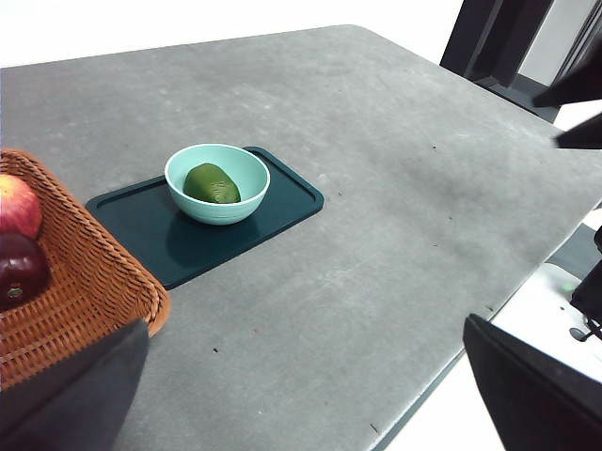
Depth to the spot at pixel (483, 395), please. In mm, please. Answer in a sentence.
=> The z-distance from the camera to the spot at pixel (483, 395) is 111 millimetres.
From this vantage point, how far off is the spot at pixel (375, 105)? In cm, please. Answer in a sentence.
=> From the lens, the spot at pixel (375, 105) is about 85.5 centimetres away.
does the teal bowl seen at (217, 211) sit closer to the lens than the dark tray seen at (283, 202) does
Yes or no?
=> Yes.
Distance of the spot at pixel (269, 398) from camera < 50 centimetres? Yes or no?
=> Yes.
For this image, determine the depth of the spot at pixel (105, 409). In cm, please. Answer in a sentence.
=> The range from the camera to the spot at pixel (105, 409) is 10.1 centimetres.
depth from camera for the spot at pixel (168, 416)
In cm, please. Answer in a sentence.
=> The estimated depth of the spot at pixel (168, 416) from the camera is 35.1 centimetres.
